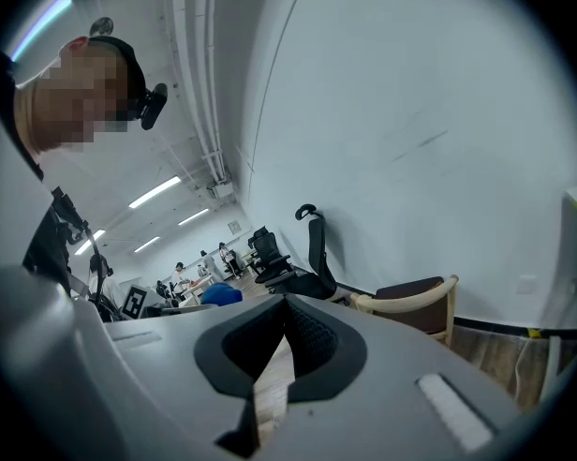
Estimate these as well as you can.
Give me the range from the camera to the point at column 338, row 138. Answer in a sentence. -> Looking through the camera, the point at column 338, row 138 is about 71.9 centimeters away.
Give me the range from the camera to the point at column 276, row 175. Answer in a sentence. -> Looking through the camera, the point at column 276, row 175 is about 165.0 centimeters away.
Give me the range from the camera to the point at column 202, row 155. Answer in a sentence. -> Looking through the camera, the point at column 202, row 155 is about 203.3 centimeters away.
Give me the range from the camera to the point at column 347, row 181. Answer in a sentence. -> Looking through the camera, the point at column 347, row 181 is about 84.1 centimeters away.
Give me the range from the camera to the point at column 351, row 183. Answer in a sentence. -> Looking through the camera, the point at column 351, row 183 is about 82.3 centimeters away.
Give me the range from the camera to the point at column 412, row 192. Answer in a sentence. -> Looking through the camera, the point at column 412, row 192 is about 52.4 centimeters away.
What's the depth of the point at column 165, row 219 in this frame? Answer in a sentence. -> The camera's distance to the point at column 165, row 219 comes out to 372.2 centimeters.
How distant is the point at column 338, row 138 from the point at column 351, row 183? Answer in a sentence. -> The distance of the point at column 351, row 183 from the point at column 338, row 138 is about 28.6 centimeters.
